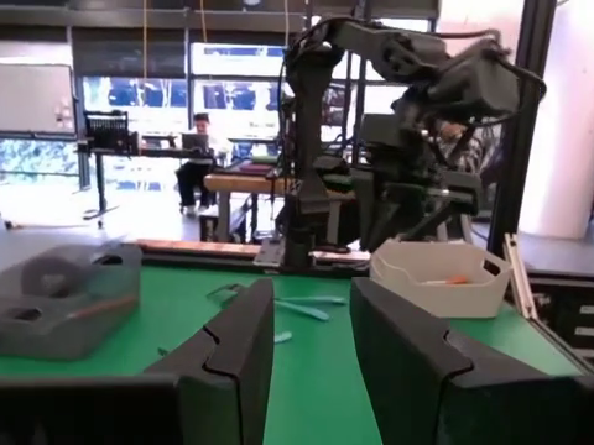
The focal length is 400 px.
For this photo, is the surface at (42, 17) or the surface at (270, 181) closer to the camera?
The surface at (270, 181)
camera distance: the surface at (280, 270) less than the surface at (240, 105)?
Yes
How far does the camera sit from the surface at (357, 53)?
0.54 m
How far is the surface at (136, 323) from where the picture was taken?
0.55 m
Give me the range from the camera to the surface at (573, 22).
4.11 m
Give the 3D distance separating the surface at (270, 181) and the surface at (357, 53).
1.53 m
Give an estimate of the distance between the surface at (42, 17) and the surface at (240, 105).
2.41 m
